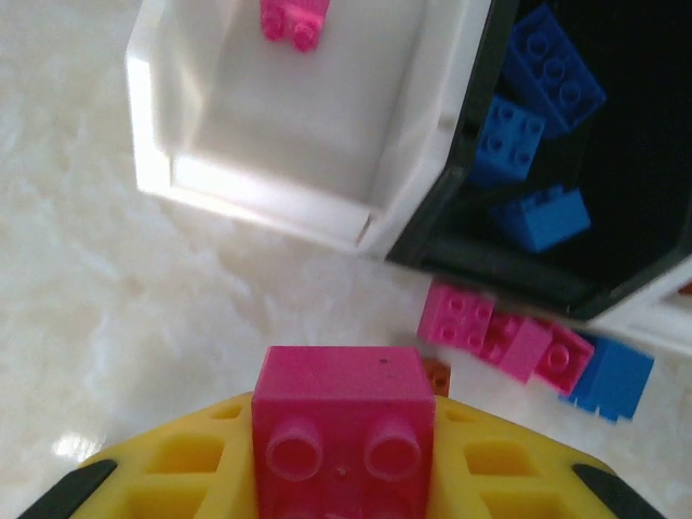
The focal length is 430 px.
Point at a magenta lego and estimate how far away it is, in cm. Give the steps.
Location: (342, 401)
Edges: (253, 432), (433, 432)
Size in the image = 433 − 253 = 180 px
True size ≈ 3.0 cm
Depth = focal length × true size / size in the image = 430 × 3.0 / 180 = 7.2 cm
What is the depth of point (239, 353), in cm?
23.1
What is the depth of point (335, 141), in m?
0.23
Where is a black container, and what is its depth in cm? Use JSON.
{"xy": [454, 243], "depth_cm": 20.1}
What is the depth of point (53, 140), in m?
0.21
